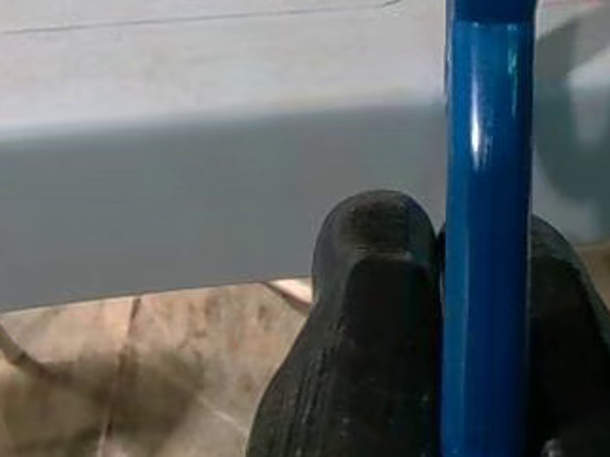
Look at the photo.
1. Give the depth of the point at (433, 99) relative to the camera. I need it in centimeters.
13.4
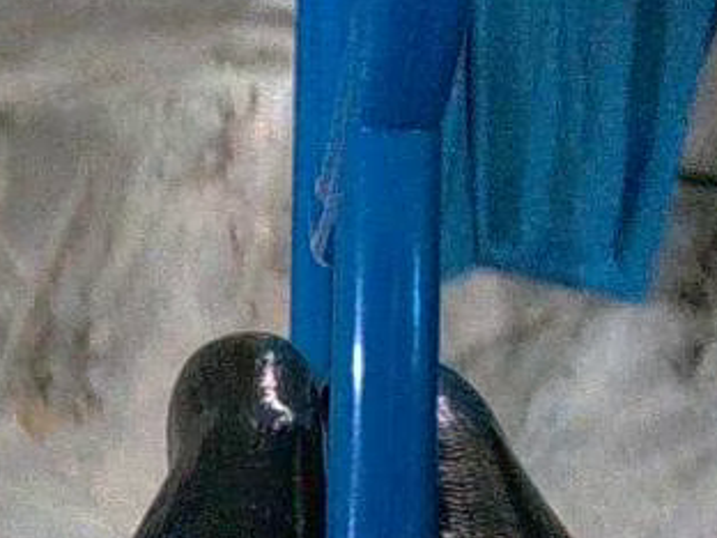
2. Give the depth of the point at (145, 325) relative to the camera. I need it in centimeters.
112.1
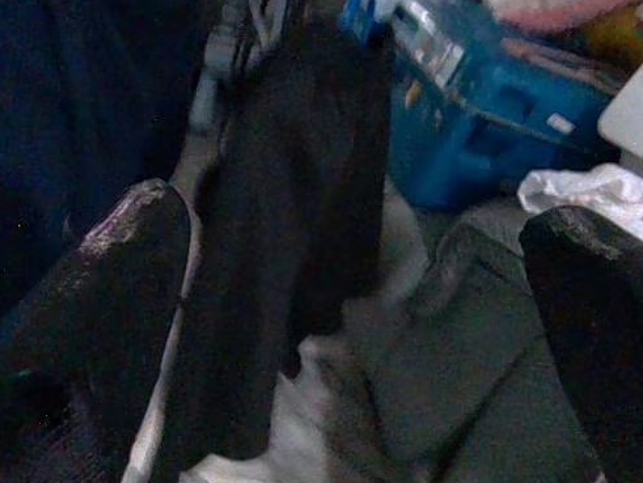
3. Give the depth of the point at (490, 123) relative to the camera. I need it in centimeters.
73.3
